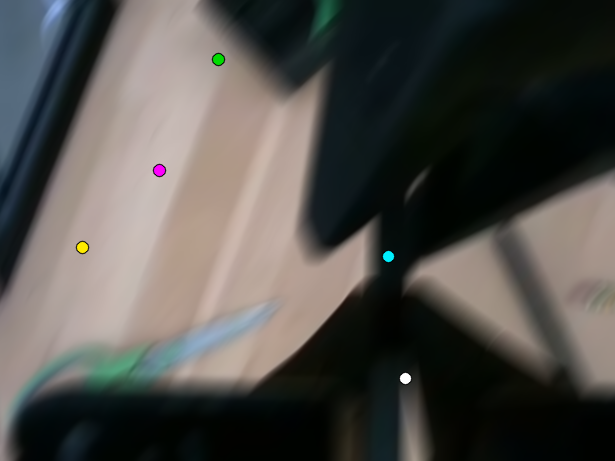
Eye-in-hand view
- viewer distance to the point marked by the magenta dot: 12.4 in
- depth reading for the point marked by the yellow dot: 12.6 in
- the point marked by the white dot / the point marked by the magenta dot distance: 10.5 in
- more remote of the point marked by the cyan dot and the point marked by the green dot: the point marked by the green dot
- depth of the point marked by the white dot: 3.8 in
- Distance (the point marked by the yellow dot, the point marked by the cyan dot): 11.3 in
